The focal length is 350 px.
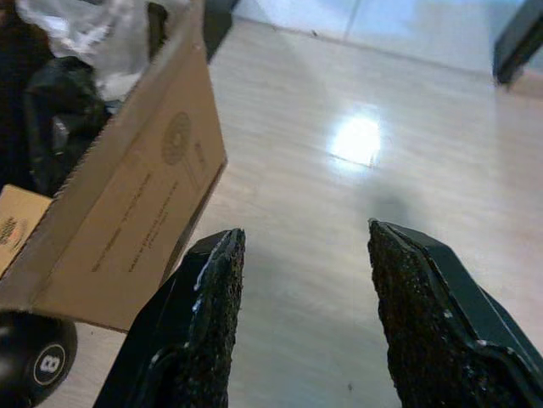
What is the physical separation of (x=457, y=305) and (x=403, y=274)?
1.7 centimetres

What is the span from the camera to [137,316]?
0.224ft

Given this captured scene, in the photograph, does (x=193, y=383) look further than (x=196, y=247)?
No

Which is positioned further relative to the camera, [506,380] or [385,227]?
[385,227]

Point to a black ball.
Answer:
[34,361]

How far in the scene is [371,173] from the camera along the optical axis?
27.47 inches

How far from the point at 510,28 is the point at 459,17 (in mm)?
121

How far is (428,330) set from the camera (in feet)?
0.222

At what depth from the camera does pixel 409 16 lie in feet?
2.897

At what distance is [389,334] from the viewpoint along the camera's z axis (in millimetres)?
89

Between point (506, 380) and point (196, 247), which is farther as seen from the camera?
point (196, 247)

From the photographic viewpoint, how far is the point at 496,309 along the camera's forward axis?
0.214ft

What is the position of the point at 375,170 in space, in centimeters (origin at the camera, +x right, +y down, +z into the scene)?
(20.6, -6.7, 70.2)

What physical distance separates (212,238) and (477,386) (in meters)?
0.065

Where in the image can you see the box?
[128,195]

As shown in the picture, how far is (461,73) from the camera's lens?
83.5 centimetres

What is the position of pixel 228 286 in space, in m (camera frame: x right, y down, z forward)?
(-0.011, 0.020, 0.083)

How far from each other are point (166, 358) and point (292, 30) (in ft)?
3.019

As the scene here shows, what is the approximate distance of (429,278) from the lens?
7.0cm
